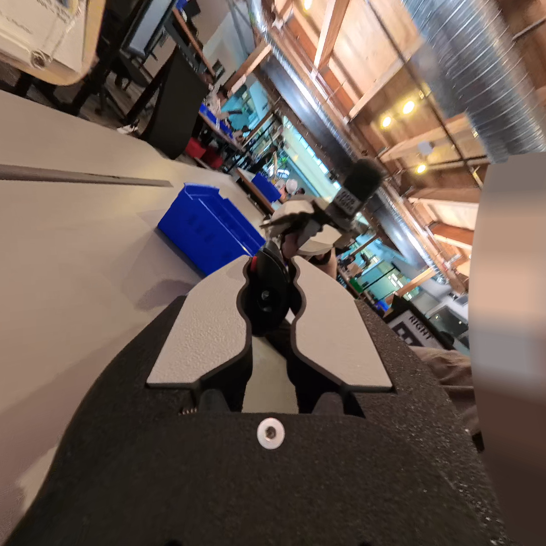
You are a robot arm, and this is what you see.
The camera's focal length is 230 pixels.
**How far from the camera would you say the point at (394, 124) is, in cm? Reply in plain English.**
The estimated depth of the point at (394, 124) from the camera is 464.5 cm.

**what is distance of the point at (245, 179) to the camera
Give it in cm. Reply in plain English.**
From the lens, the point at (245, 179) is about 190.7 cm away.

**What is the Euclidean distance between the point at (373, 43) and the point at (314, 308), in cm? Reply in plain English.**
A string stretched from the point at (373, 43) to the point at (314, 308) would measure 540.9 cm.

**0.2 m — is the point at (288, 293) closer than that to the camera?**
Yep

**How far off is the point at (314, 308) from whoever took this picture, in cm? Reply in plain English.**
The point at (314, 308) appears at a camera distance of 8.9 cm.

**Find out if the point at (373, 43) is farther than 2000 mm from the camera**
Yep

